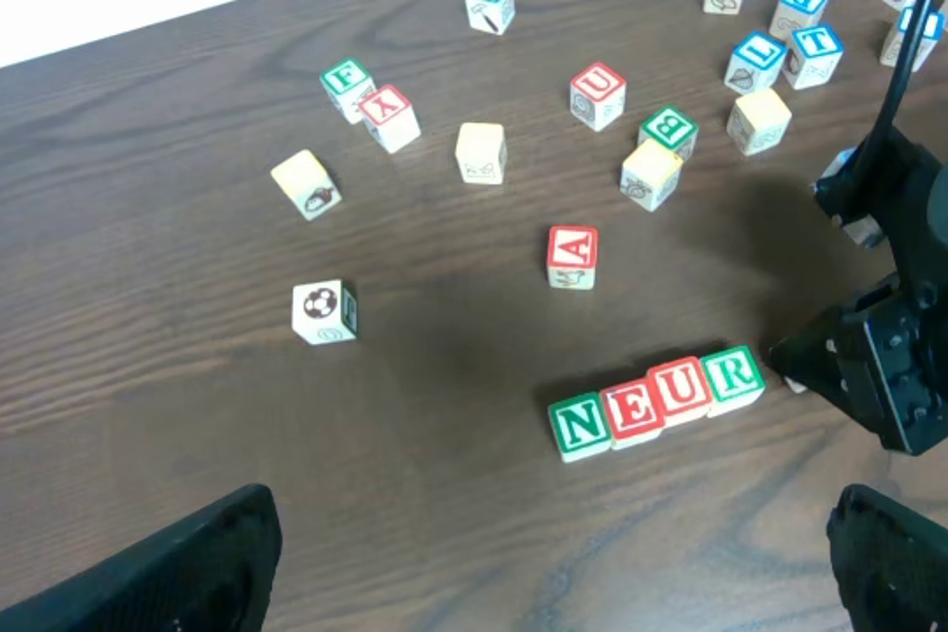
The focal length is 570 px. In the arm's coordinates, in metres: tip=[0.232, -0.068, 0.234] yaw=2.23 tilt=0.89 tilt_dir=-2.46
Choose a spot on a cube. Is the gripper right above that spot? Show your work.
Cube: at (574, 255)
Going straight down, the gripper lands at: (560, 559)
Error right in the picture ≈ 0.011 m
Error up in the picture ≈ 0.174 m
Picture right, in the arm's axes = (cos(yaw), sin(yaw)) = (cos(2.23), sin(2.23)) = (-0.612, 0.790)
Picture up, in the arm's axes = (-sin(yaw), cos(yaw)) = (-0.790, -0.612)
Move = error right × picture right + error up × picture up = 0.011 × (-0.612, 0.790) + 0.174 × (-0.790, -0.612) = (-0.144, -0.098) m
New position = tip + move = (0.232, -0.068) + (-0.144, -0.098) = (0.088, -0.166) m
Length of the move = √((-0.144)² + (-0.098)²) = 0.174 m
Lined up (within 0.02 m)? 0.174 ≥ 0.02, so no
